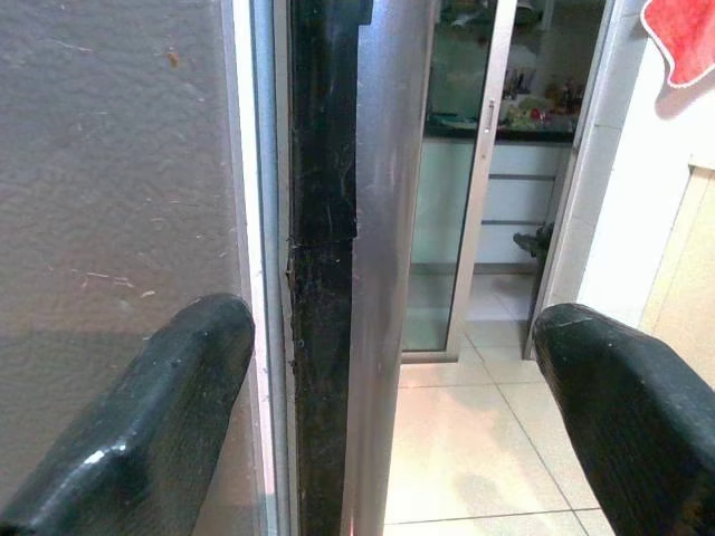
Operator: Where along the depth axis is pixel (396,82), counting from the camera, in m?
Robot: 0.094 m.
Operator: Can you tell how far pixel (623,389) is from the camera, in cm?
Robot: 7.0 cm.
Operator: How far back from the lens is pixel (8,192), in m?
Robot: 0.095 m.
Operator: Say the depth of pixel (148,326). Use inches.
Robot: 4.3 in.
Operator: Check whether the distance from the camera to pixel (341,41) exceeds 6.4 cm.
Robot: Yes.
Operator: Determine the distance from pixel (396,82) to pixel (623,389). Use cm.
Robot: 7.1 cm.
